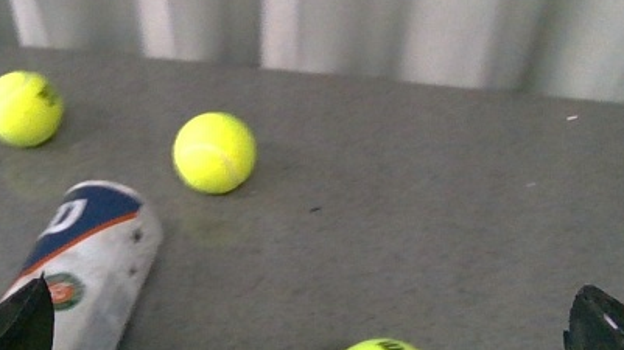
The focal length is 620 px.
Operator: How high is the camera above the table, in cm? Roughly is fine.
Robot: around 35 cm
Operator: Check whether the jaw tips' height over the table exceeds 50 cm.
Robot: no
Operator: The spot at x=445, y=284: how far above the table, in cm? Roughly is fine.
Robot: around 0 cm
